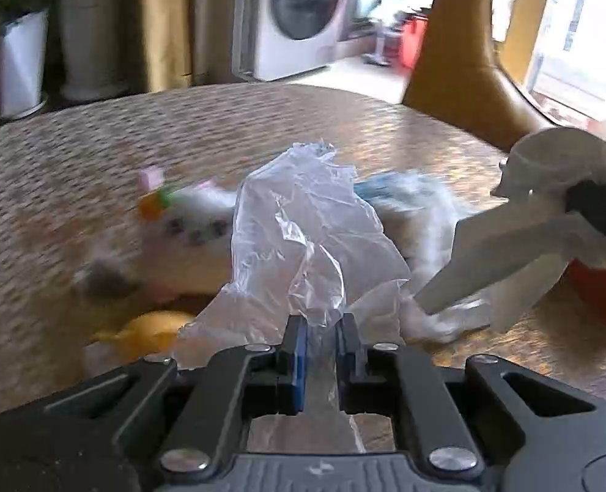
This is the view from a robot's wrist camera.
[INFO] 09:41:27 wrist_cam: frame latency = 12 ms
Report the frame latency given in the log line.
The frame latency is 12 ms.
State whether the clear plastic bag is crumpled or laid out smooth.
Crumpled
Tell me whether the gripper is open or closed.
Nearly closed, pinching something
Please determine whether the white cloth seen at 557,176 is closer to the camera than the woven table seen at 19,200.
Yep.
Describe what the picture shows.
A black gripper pinches a crumpled clear plastic bag above a brown textured table holding several blurry objects, with a white front-loading washing machine in the background.
